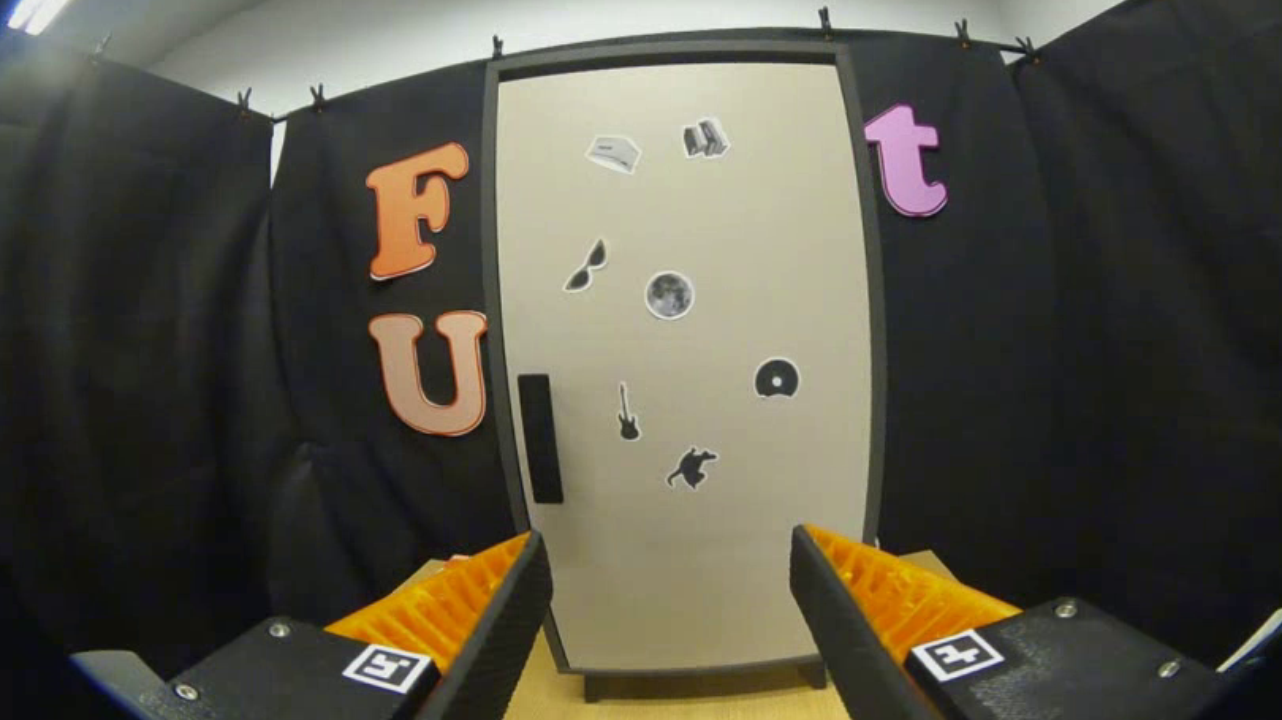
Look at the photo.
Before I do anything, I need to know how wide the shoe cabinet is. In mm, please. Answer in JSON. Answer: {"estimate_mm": 334}
